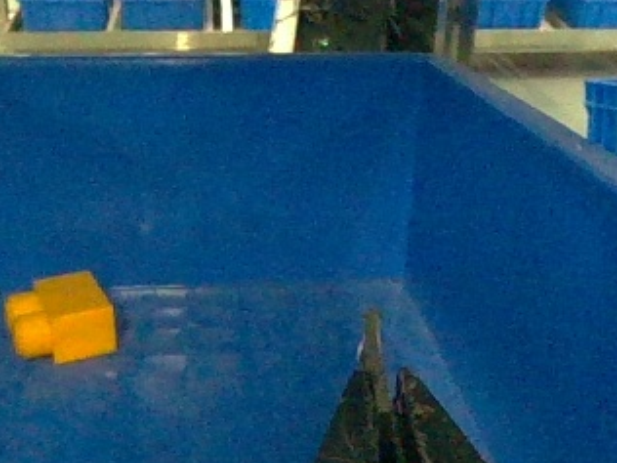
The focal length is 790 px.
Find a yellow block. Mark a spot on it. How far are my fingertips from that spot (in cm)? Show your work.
Where the fingertips would meet: pixel (381, 405), depth ≈ 10.0 cm
Yellow block: pixel (63, 321), depth ≈ 48.0 cm
Forward = object depth - fingertip depth = 48.0 - 10.0 = 38.0 cm
Right of the fingertips ≈ -16.1 cm
Down from the fingertips ≈ 3.5 cm
Distance = √(forward² + right² + down²) = √(38.0² + (-16.1)² + 3.5²) = 41.4 cm
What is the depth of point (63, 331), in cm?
48.1
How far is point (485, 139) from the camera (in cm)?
42.5
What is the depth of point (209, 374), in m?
0.476
